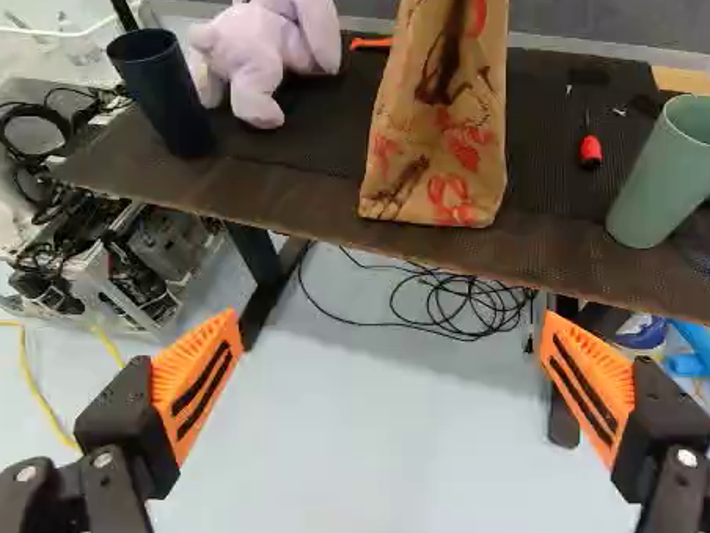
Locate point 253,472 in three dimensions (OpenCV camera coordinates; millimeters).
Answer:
(-230, 474, 918)

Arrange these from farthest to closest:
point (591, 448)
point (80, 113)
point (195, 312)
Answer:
point (195, 312) > point (80, 113) > point (591, 448)

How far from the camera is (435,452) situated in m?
0.89

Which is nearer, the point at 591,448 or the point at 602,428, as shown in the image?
the point at 602,428

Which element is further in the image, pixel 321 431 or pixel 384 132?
pixel 321 431

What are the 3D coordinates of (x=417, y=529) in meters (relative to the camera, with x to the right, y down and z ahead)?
(0.133, 0.552, 0.808)

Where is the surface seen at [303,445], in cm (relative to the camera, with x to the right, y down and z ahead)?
(-11.8, 42.7, 93.6)

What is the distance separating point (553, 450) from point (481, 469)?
0.576 feet

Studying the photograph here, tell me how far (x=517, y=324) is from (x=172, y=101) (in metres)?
0.96

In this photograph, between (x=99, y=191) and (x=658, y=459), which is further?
(x=99, y=191)

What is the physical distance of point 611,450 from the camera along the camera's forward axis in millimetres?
119

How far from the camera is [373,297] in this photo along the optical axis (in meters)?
1.15

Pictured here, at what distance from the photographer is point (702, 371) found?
848 mm

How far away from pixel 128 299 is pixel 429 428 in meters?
0.77

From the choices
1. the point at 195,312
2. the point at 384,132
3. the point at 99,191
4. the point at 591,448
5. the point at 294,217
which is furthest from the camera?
the point at 195,312

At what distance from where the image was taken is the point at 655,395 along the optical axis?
0.12 m

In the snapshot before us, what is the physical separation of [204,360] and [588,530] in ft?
3.15

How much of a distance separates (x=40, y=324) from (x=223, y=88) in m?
1.05

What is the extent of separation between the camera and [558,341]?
0.519 ft

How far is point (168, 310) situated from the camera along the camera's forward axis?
1.10m

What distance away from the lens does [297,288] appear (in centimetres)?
120.7

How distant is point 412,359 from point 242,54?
799mm

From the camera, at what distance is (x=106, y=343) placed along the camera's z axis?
1.15 m
